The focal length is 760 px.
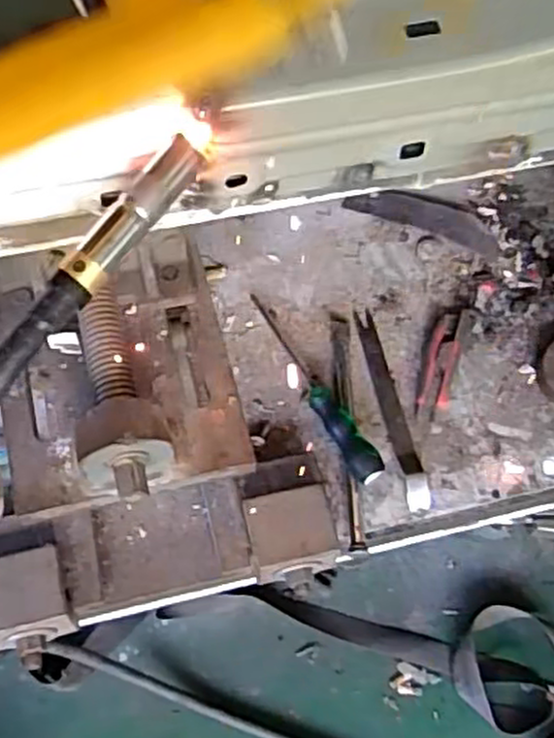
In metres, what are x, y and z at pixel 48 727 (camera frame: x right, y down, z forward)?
(-0.347, 0.547, 1.131)

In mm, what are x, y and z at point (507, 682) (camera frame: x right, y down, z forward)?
(362, 492, 1200)

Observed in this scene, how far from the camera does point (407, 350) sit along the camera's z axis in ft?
2.83

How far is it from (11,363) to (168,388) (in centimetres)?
18.5

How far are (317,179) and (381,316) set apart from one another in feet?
1.34

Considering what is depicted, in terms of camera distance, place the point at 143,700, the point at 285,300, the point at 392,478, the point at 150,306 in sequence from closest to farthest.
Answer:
the point at 150,306
the point at 392,478
the point at 285,300
the point at 143,700

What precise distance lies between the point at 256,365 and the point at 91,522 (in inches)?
9.78

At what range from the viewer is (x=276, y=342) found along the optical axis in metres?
0.86

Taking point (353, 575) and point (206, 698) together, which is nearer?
point (206, 698)

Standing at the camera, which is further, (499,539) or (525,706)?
(499,539)

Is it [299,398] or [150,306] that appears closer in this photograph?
[150,306]

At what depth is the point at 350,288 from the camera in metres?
0.91

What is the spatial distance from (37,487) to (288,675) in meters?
0.81

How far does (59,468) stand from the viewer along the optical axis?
523 mm

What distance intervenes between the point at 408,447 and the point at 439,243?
0.27m

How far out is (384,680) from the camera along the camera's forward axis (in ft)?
3.93

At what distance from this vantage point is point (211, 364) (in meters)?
0.57

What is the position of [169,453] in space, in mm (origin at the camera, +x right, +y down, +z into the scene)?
(-71, 56, 499)

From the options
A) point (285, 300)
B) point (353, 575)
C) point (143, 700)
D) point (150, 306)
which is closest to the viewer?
point (150, 306)

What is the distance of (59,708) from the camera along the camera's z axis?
114.4 cm

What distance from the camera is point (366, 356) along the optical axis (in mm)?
862

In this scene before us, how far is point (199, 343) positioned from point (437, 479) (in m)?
0.34

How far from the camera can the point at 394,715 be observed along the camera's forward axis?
3.851ft
